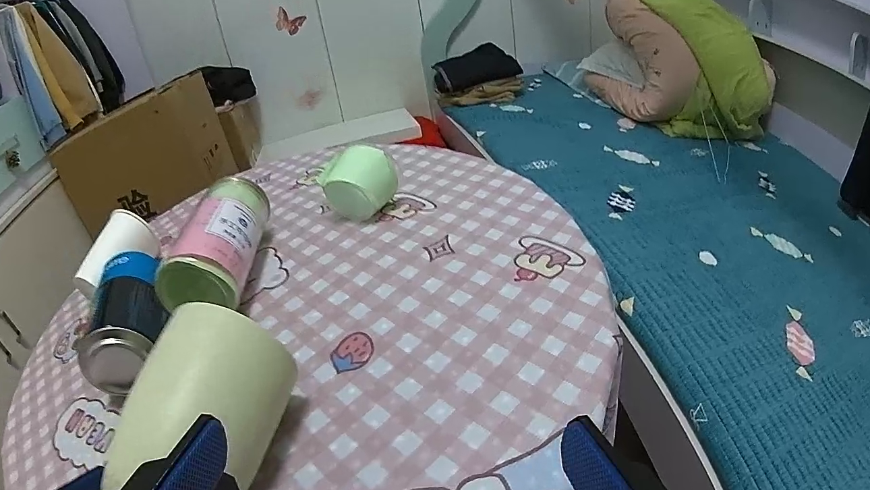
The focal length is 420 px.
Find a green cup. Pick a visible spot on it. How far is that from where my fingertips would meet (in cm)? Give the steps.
Where the fingertips would meet: at (392, 417), depth: about 12.9 cm
Green cup: at (358, 181), depth: about 34.0 cm
Forward = object depth - fingertip depth = 34.0 - 12.9 = 21.1 cm
Right of the fingertips: about -2.7 cm
Down from the fingertips: about -13.8 cm
Total distance = sqrt(forward^2 + right^2 + down^2) = sqrt(21.1^2 + (-2.7)^2 + (-13.8)^2) = 25.4 cm
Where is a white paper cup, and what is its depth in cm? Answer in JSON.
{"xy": [126, 230], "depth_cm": 35.9}
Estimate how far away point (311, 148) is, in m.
1.474
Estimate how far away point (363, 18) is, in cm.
138.0
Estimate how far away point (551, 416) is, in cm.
19.5
